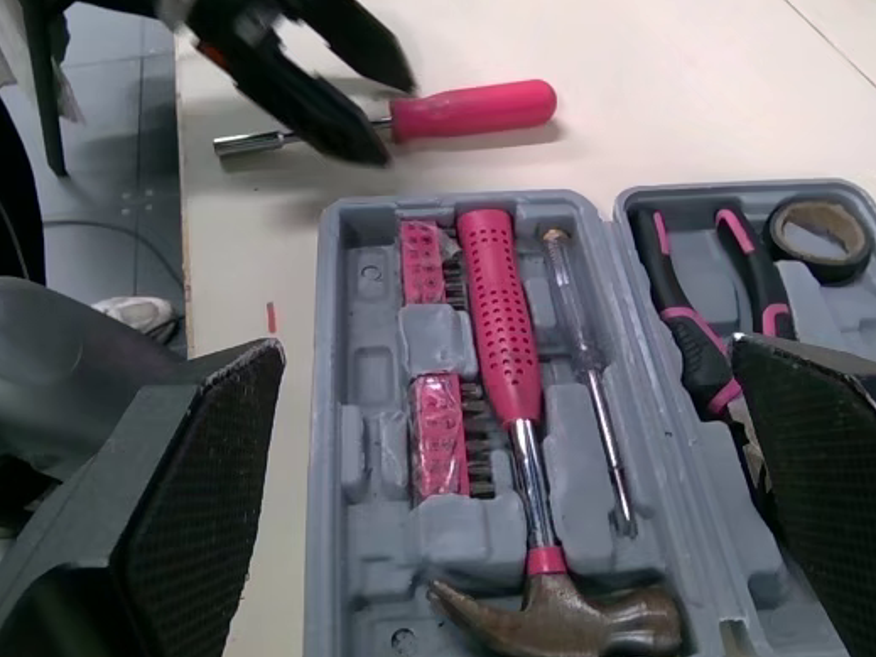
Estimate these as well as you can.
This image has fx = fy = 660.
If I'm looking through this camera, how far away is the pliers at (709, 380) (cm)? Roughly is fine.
Approx. 24 centimeters.
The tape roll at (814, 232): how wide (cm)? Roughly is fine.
Approx. 4 centimeters.
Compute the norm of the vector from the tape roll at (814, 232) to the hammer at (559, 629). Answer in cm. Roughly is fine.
Approx. 21 centimeters.
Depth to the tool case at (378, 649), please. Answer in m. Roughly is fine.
Approx. 0.19 meters.
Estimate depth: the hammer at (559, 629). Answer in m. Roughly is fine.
Approx. 0.19 meters.
